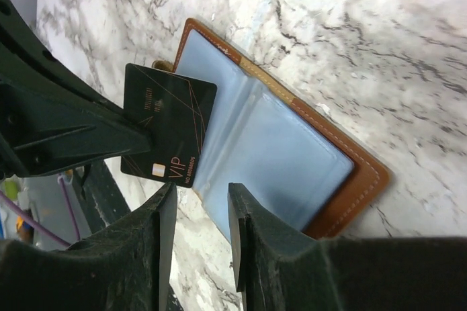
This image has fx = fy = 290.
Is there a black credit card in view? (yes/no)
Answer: yes
